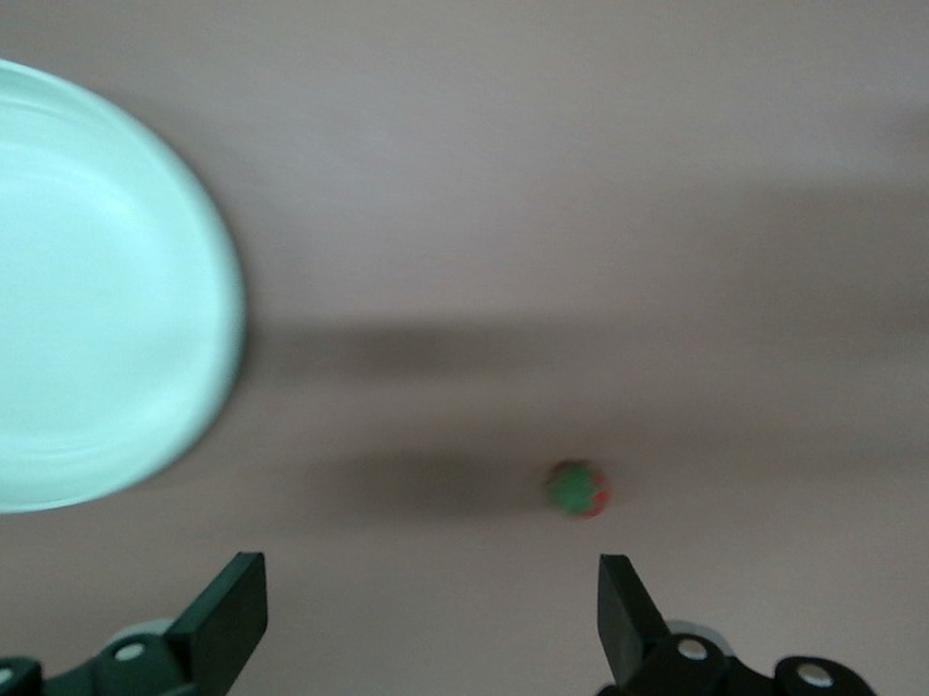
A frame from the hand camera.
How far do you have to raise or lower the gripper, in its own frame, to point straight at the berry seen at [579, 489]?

2.5 centimetres down

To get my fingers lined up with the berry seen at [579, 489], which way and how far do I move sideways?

7.1 centimetres to the right

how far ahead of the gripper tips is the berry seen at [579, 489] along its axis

14.3 centimetres

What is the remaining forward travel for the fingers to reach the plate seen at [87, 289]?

10.5 centimetres

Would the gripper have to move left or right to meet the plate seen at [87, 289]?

left

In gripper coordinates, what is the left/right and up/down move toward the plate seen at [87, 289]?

16.9 centimetres to the left, 8.4 centimetres up

